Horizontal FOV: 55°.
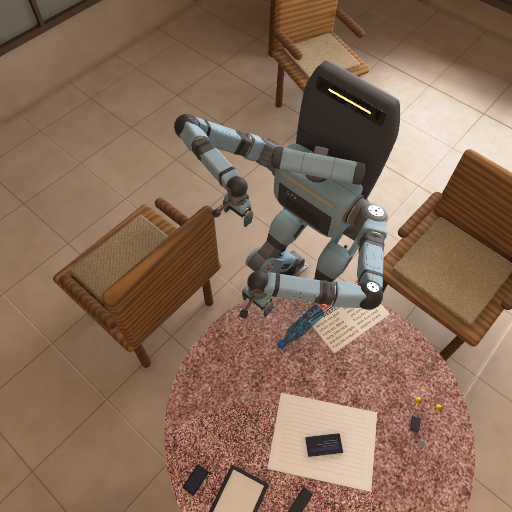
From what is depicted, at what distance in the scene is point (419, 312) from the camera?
9.991ft

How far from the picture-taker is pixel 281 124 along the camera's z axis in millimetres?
3876

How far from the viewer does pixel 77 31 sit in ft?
12.797

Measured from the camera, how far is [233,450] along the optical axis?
75.52 inches

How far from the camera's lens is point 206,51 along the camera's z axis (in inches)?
170.52

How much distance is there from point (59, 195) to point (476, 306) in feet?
9.183

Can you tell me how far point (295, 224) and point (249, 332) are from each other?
2.236ft

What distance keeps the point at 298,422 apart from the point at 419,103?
9.984 ft

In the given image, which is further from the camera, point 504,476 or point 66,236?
point 66,236

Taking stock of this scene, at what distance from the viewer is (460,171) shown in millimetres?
2507

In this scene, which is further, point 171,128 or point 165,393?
point 171,128

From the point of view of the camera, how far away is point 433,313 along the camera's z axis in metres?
2.514

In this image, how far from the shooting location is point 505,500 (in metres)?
2.505

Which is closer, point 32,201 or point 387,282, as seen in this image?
point 387,282

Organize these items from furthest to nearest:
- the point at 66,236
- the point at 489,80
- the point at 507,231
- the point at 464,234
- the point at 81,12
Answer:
the point at 489,80 → the point at 81,12 → the point at 66,236 → the point at 464,234 → the point at 507,231

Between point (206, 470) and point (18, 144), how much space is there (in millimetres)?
2983

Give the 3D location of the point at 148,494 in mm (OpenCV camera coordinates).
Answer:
(-550, 1220, 2501)

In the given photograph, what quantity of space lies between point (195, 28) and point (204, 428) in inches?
149.03

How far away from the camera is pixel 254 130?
3.838m

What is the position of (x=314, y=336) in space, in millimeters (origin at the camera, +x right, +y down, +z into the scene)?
(259, 357, 2168)

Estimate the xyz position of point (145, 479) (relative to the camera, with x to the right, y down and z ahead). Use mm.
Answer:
(-573, 1159, 2537)

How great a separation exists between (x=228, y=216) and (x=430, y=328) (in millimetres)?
1508

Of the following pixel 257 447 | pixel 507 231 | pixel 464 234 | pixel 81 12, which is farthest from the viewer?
pixel 81 12
